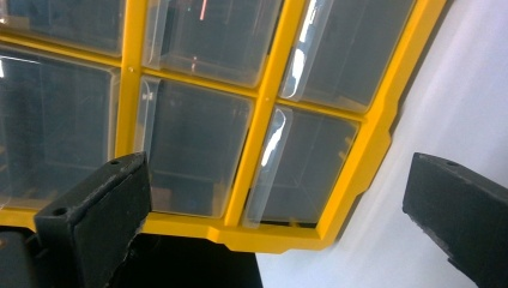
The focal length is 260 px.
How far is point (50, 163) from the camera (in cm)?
18.4
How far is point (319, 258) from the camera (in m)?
0.295
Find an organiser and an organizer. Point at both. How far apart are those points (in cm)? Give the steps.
Organiser: at (193, 117), depth ≈ 19.6 cm
Organizer: at (260, 83), depth ≈ 19.2 cm
Difference in the image plane ≈ 5.6 cm
Depth difference = 19.6 - 19.2 = 0.4 cm
Total distance = √(difference in the image plane² + depth difference²) = √(5.6² + 0.4²) = 5.6 cm
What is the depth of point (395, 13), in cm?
18.9
